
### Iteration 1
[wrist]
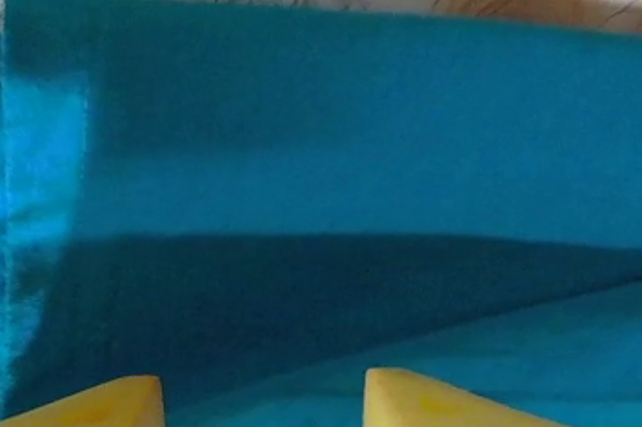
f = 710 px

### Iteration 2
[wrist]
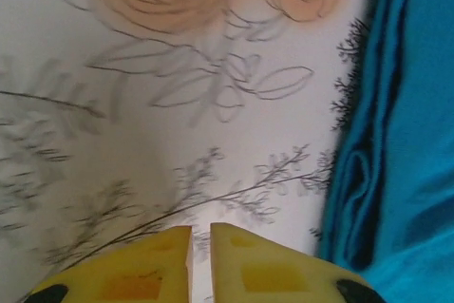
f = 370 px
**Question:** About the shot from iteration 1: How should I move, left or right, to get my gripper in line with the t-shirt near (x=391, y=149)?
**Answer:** The lateral correction needed for the t-shirt near (x=391, y=149) is to the right.

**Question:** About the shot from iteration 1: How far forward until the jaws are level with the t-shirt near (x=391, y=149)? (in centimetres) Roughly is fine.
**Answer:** The fingertips would come level with the t-shirt near (x=391, y=149) after a forward move of 5 centimeters.

